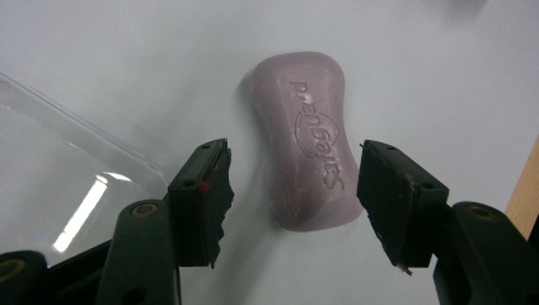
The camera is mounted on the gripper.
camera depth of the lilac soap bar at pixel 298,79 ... 13.7 centimeters
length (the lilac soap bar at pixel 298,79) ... 8.9 centimeters
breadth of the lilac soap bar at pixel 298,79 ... 3.8 centimeters
